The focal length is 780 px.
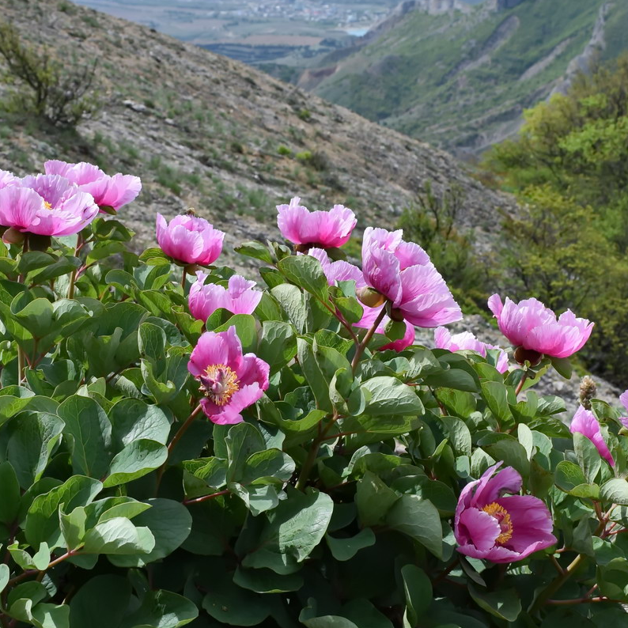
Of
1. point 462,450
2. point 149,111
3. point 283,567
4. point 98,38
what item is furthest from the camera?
point 98,38

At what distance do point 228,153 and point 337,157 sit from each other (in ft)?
16.3

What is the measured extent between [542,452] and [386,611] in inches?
20.1

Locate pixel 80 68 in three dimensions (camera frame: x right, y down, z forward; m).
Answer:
(-5.84, -6.15, 19.02)

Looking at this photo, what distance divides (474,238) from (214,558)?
1950 centimetres

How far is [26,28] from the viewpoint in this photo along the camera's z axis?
21.3 meters

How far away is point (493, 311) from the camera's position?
2089mm

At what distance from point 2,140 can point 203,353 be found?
1077 cm

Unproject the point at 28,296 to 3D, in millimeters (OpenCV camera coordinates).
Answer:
(-646, -40, 1718)

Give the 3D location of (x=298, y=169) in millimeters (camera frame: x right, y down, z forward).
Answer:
(-390, -3460, 18748)

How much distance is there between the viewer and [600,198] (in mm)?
28957

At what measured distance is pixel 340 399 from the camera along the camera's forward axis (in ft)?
5.24

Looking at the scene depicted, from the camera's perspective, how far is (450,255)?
45.7 ft

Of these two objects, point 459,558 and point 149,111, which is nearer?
point 459,558

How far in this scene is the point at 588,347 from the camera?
1784cm

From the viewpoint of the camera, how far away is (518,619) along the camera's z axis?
1.76 m

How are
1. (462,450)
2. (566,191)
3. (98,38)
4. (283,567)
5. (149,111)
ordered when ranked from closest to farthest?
(283,567) < (462,450) < (149,111) < (98,38) < (566,191)

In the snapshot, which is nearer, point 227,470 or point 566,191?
point 227,470

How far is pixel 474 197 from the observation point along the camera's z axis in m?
25.4

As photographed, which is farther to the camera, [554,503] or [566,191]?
[566,191]

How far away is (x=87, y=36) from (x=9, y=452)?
2415 centimetres

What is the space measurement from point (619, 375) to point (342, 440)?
17.4m

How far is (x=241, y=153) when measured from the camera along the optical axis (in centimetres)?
1809
